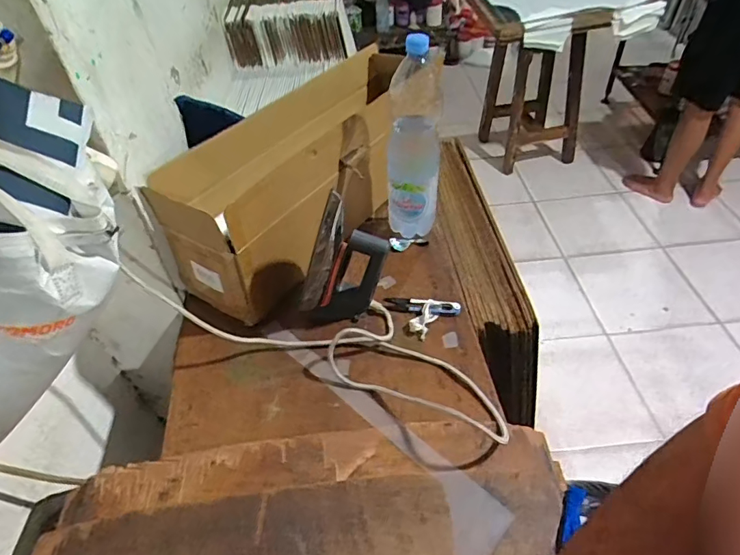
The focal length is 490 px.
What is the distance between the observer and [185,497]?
587mm

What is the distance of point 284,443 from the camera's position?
24.66 inches

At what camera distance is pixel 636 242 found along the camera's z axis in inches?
81.02

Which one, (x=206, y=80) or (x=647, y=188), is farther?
(x=647, y=188)

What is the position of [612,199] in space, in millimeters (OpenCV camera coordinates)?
(1131, -365, 2267)

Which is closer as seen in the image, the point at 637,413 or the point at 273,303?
the point at 273,303

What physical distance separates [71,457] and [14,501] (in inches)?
4.69

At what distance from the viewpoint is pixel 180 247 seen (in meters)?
0.741

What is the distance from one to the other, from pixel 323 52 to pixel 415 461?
198.1 cm

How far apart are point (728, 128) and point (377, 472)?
234.8 cm

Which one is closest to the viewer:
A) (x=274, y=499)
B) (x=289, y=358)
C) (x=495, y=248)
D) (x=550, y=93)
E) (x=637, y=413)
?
(x=274, y=499)

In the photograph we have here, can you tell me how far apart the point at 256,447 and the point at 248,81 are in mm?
1948

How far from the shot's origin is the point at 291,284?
79.2 centimetres

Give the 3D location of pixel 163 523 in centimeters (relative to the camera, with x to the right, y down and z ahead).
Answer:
(-24.2, 28.9, 56.9)

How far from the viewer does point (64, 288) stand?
353mm

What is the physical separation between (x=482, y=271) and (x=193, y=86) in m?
1.270

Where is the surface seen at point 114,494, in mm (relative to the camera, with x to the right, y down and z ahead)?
(-315, 268, 599)

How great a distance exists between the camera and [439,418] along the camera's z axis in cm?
63.6

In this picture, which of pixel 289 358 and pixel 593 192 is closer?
pixel 289 358

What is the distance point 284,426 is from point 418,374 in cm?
19.9

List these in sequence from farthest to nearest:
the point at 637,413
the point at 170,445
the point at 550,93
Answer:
1. the point at 550,93
2. the point at 637,413
3. the point at 170,445

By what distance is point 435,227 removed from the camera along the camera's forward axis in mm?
929

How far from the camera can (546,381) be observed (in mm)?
1582
